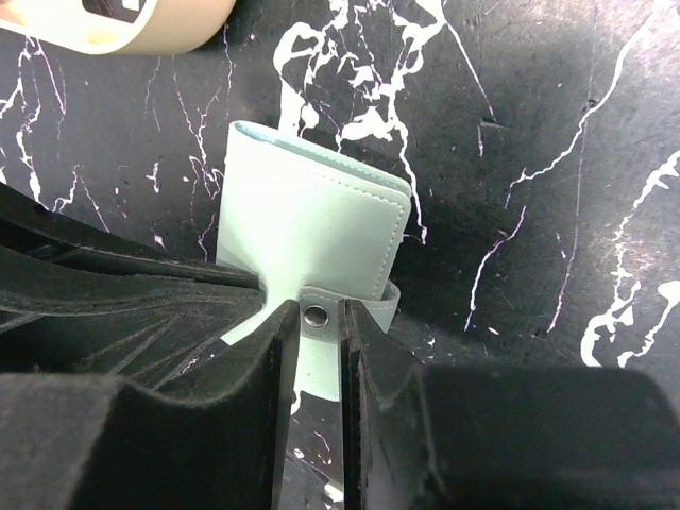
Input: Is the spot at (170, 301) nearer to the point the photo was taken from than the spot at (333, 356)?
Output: Yes
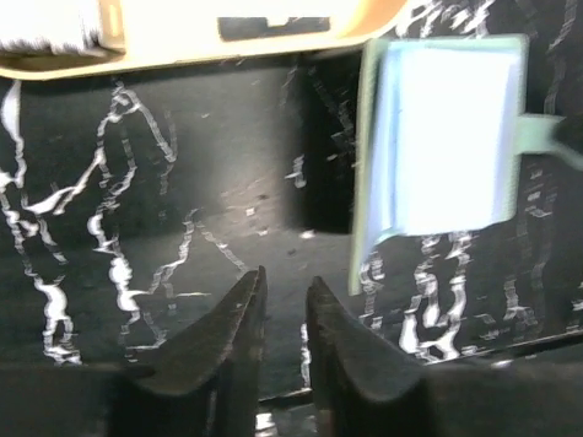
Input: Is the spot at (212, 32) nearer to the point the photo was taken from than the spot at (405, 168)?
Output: Yes
